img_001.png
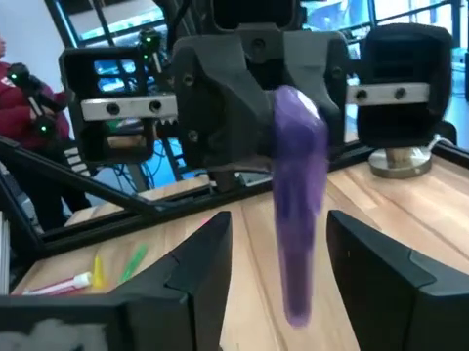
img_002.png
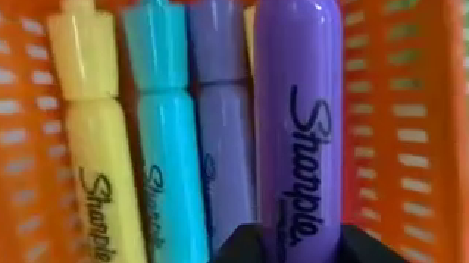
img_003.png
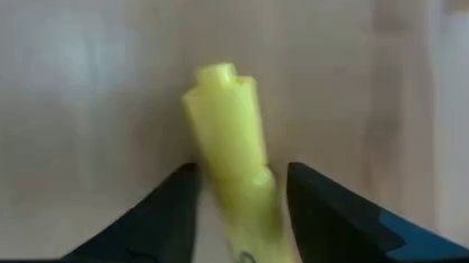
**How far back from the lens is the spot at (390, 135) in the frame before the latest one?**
0.135 m.

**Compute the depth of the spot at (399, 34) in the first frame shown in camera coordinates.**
0.148 m.

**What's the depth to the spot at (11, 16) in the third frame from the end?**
3.162 m.

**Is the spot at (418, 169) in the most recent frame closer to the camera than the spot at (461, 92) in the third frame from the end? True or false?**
True.

